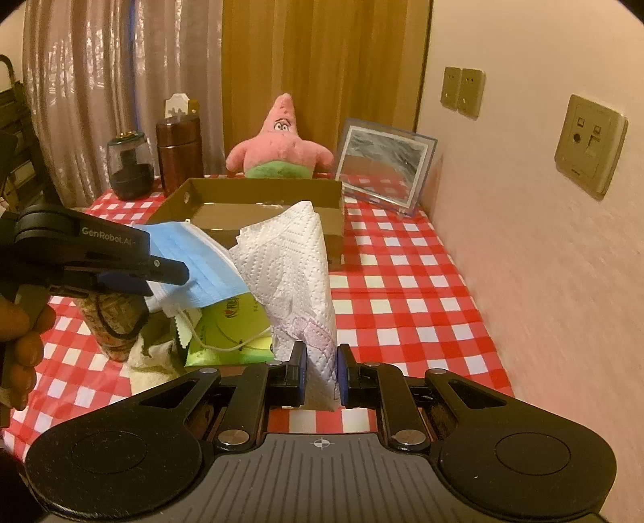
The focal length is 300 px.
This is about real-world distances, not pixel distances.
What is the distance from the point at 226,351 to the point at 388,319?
0.231 metres

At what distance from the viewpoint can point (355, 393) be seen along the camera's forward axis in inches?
3.47

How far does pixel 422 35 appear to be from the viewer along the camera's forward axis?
0.531m

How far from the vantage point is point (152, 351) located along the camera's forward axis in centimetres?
28.4

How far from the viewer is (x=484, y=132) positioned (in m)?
0.391

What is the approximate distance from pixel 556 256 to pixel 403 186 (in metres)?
0.390

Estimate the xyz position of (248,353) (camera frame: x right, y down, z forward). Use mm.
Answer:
(-62, 64, 245)

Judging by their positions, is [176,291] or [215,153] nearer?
[176,291]

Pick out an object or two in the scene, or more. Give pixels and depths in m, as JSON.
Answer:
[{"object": "pleated blue face mask", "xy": [201, 262], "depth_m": 0.262}, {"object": "white embossed paper towel", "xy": [290, 262], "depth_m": 0.151}]

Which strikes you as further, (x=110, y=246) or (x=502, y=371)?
(x=502, y=371)

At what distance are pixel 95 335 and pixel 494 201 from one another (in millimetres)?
569

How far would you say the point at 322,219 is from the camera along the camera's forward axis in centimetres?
58.9

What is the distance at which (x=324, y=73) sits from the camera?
61.2 cm

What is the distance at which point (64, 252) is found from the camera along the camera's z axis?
0.126m

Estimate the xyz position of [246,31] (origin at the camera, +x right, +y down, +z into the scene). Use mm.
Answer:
(-181, -593, 527)

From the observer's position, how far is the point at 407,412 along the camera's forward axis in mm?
65

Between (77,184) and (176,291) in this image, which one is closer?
(176,291)

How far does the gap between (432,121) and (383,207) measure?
0.243m
